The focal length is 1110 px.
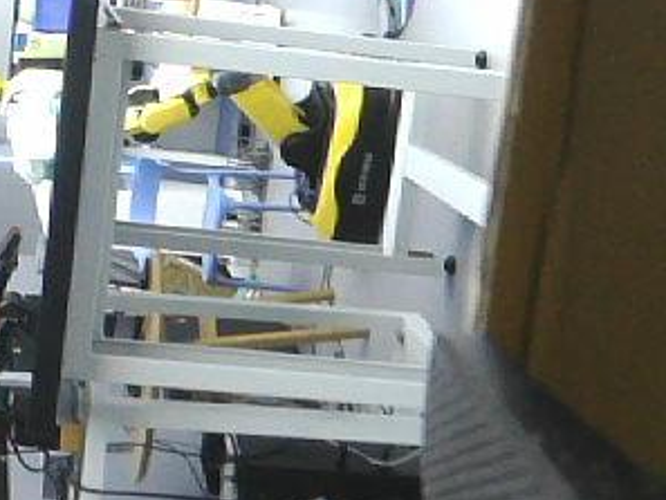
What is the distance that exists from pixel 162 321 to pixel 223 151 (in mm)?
2056

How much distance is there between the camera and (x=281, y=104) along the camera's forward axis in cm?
358.1

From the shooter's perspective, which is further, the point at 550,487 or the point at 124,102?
the point at 124,102

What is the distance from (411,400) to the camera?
2.137 metres

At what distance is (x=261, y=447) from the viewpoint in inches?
92.01

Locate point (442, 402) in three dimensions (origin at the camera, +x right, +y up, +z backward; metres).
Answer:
(0.011, -0.015, -0.114)

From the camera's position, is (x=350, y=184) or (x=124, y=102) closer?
(x=124, y=102)

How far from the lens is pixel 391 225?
10.842 ft

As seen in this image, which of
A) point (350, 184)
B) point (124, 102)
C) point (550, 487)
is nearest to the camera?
point (550, 487)

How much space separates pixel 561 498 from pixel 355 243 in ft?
11.055

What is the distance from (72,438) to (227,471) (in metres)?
0.385

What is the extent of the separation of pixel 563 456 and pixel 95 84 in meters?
1.733

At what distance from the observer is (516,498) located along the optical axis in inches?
3.74

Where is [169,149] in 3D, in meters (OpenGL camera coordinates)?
(-0.794, 0.489, -5.349)

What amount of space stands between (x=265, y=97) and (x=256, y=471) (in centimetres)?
158.1

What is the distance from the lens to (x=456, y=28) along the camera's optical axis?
3.200m

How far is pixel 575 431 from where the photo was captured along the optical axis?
99 mm

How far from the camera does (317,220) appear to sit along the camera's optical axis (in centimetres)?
357.2

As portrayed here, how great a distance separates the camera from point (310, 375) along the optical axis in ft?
6.749

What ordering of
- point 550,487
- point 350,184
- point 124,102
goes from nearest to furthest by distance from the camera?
point 550,487
point 124,102
point 350,184

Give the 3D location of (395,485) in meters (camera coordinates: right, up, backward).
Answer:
(0.121, -0.472, -2.347)
